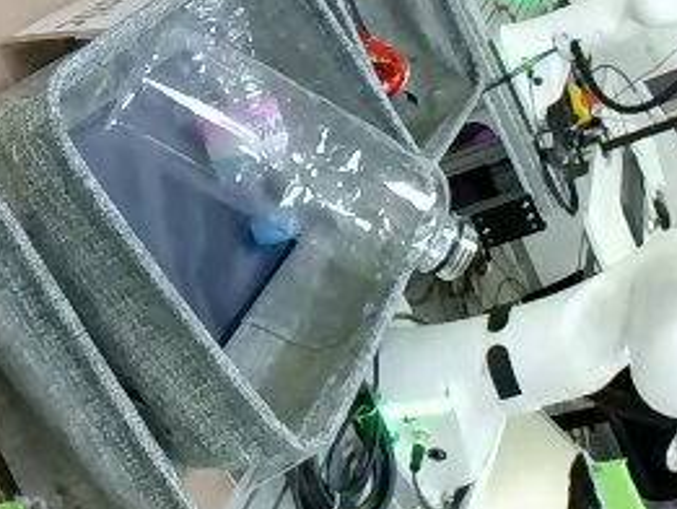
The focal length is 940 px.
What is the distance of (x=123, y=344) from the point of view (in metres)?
0.43

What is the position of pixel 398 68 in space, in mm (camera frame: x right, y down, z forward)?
(55, -167, 837)

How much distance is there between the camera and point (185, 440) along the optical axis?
454 mm

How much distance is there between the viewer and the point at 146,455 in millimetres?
393

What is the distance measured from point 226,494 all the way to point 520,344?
1.548 ft

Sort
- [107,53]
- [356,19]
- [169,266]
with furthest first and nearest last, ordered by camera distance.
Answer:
[356,19] > [169,266] > [107,53]

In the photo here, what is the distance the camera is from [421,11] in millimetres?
931

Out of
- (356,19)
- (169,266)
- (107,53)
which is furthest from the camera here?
(356,19)

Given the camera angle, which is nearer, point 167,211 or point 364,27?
point 167,211

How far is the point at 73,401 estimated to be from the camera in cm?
38.2

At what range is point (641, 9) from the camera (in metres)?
1.79

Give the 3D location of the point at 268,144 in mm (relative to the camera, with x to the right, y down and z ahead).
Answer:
(-42, -66, 562)

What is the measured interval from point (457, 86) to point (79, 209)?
1.975 ft

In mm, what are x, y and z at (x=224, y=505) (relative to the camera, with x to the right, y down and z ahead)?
(-68, 151, 551)

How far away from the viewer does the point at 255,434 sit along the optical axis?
44.5cm

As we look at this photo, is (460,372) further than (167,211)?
Yes

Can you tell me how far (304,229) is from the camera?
1.954ft

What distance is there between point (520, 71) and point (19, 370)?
1603mm

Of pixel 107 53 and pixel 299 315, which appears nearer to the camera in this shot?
pixel 107 53

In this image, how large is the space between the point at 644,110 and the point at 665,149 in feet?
3.07

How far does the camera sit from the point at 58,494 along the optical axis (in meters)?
0.41

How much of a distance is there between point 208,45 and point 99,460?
0.29 metres

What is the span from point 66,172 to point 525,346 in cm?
64.8
